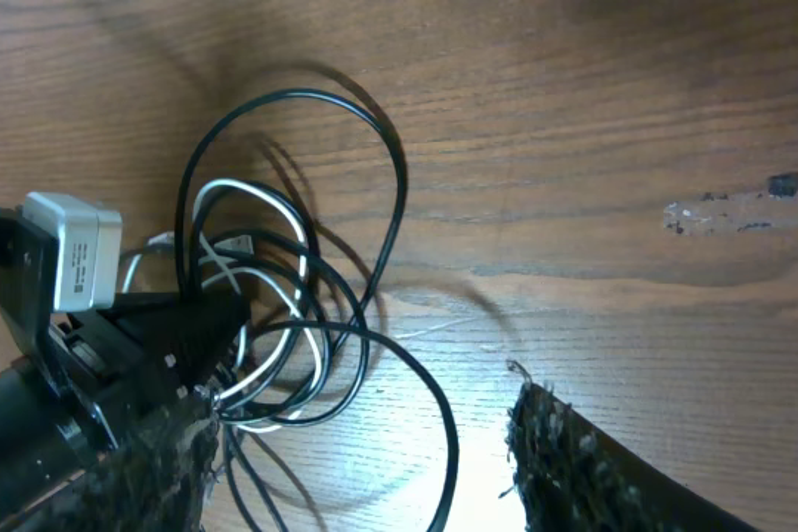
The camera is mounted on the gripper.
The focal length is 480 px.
Query: L/R offset to the small pale scuff located at (x=726, y=215) from the tips in centimetres? Format: JSON Count right as positive.
Result: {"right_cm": 15.7}
Query: camera to the small pale scuff located at (x=726, y=215) distance pls
(in centimetres) Format: JSON
Result: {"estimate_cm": 20.0}
